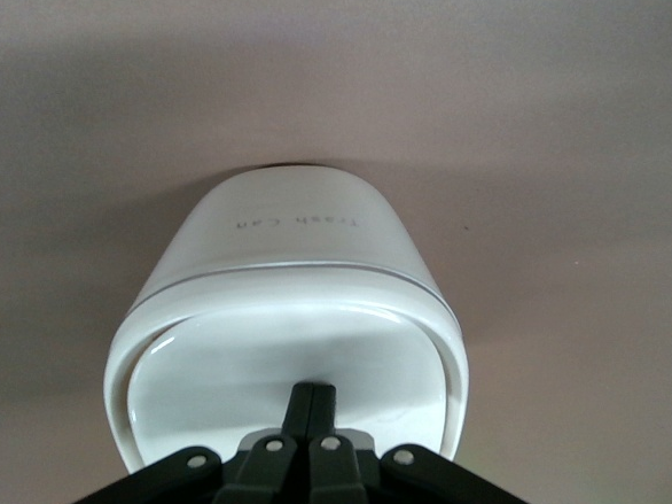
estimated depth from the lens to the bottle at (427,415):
no bottle in this image
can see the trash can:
yes
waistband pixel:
not found
